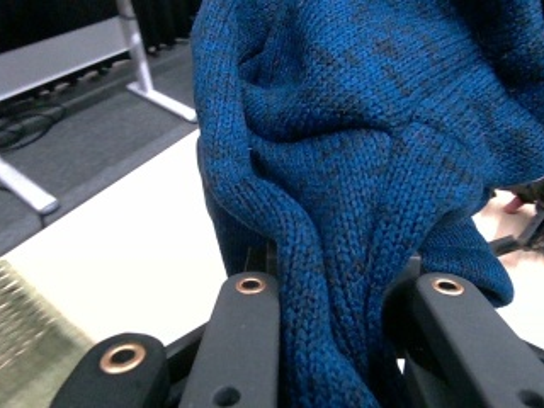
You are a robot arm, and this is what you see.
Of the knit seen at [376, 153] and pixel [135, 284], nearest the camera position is the knit seen at [376, 153].
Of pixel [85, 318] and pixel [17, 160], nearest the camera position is pixel [85, 318].
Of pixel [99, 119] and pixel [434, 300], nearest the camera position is pixel [434, 300].
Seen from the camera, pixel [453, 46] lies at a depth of 93 mm.
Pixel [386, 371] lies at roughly 74 mm from the camera.
